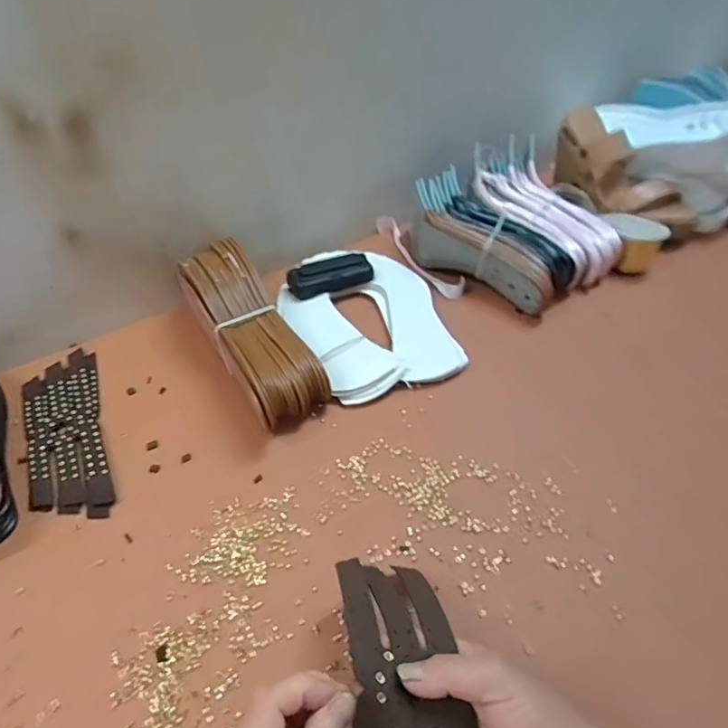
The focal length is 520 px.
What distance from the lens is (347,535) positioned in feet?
1.44

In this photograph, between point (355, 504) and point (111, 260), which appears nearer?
point (355, 504)

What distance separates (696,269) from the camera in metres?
0.71

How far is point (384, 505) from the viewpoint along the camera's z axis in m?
0.46

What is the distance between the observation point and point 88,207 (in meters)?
0.56

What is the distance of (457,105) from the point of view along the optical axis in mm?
919

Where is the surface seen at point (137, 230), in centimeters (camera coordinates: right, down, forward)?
(-27.5, -16.1, 59.7)

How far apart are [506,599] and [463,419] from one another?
0.18 meters

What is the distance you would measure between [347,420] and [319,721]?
287mm

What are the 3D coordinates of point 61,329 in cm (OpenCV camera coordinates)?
(-36.2, -4.1, 58.3)

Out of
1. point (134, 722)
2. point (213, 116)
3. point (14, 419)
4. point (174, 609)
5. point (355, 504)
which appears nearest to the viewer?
point (134, 722)

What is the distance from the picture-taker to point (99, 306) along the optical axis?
601 millimetres

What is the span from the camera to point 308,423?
52.5 centimetres

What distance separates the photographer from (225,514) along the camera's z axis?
44.8cm

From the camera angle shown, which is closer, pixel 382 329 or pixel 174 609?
pixel 174 609

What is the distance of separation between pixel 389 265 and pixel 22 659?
0.55 metres

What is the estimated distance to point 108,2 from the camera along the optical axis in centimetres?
50.5

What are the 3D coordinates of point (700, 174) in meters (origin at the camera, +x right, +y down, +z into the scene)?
(0.444, -0.254, 0.754)

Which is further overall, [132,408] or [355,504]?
[132,408]

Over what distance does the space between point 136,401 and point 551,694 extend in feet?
1.44

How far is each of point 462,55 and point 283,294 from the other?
53.3 cm

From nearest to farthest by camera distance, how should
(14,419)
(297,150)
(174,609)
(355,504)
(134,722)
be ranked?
(134,722)
(174,609)
(355,504)
(14,419)
(297,150)

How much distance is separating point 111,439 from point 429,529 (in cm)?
31.2
